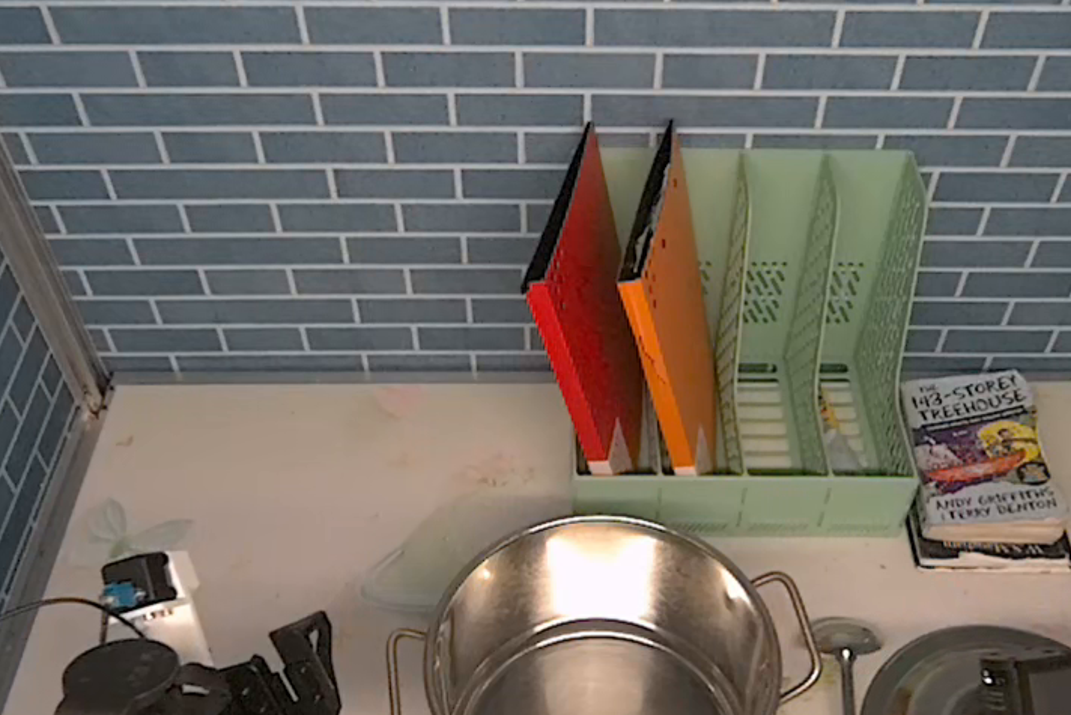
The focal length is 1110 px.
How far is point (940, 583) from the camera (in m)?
1.069
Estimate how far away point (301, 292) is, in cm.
118.1
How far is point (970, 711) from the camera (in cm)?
88.9
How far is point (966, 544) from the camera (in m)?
1.070
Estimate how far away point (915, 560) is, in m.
1.081
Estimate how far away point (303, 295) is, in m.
1.181
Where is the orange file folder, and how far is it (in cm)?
(658, 276), 90.5 cm
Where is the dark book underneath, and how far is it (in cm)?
(1056, 548), 106.8 cm
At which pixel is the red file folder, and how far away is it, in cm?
(573, 282), 90.2 cm
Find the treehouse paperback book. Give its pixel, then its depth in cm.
(984, 477), 108.6 cm
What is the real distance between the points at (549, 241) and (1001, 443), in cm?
52.1
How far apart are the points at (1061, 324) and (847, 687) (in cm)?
53.5
